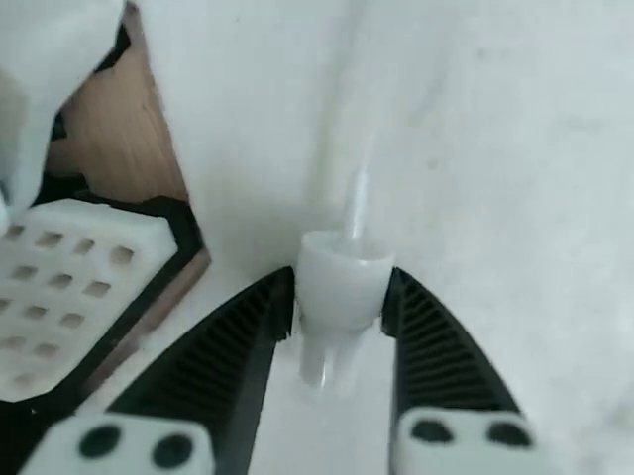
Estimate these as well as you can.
Q1. I need to know if pixel (469, 271) is closer than 22 cm to the camera.
A1. yep

Q2. Looking at this photo, what's the depth of pixel (93, 92)?
A2. 11.8 cm

Q3. Is pixel (474, 164) nearer than 8 cm to the camera or not?
A3. nope

Q4. How far is pixel (569, 297) from where the picture was taken?
A4. 12.6 cm

Q5. Find the distance between pixel (379, 172) and the camera.
A5. 12.2 cm

